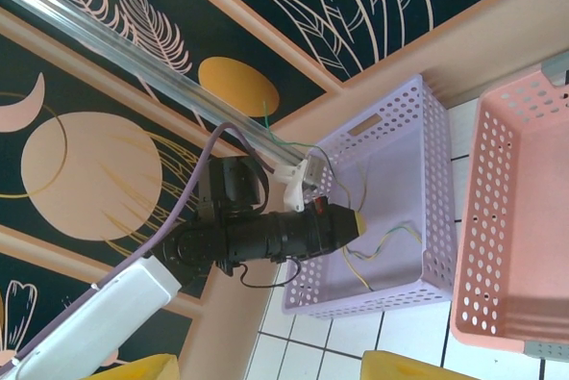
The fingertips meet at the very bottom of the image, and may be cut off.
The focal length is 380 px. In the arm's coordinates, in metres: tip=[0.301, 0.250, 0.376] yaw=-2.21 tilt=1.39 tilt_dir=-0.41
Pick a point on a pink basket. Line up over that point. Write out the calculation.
Pink basket: at (509, 305)
Going straight down, the gripper lands: right of the picture
Gap right in the picture: about -0.037 m
Gap up in the picture: about 0.191 m
Picture right, in the arm's axes = (cos(yaw), sin(yaw)) = (cos(-2.21), sin(-2.21)) = (-0.597, -0.803)
Picture up, in the arm's axes = (-sin(yaw), cos(yaw)) = (0.803, -0.597)
Move = gap right * picture right + gap up * picture up = -0.037 * (-0.597, -0.803) + 0.191 * (0.803, -0.597) = (0.175, -0.084) m
New position = tip + move = (0.301, 0.250) + (0.175, -0.084) = (0.476, 0.166) m
Length of the move = sqrt(0.175^2 + (-0.084)^2) = 0.194 m
Lined up to begin with (within 0.02 m)? 0.194 >= 0.02, so no
